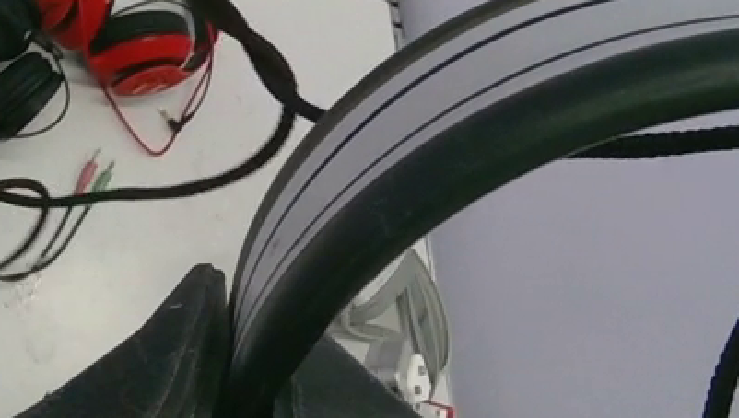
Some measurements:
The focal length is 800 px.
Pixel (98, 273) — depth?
62.1 cm
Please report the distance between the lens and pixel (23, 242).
57.7 cm
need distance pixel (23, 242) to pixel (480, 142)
56.7 cm
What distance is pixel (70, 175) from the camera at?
62.0 cm
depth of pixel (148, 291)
65.5 cm
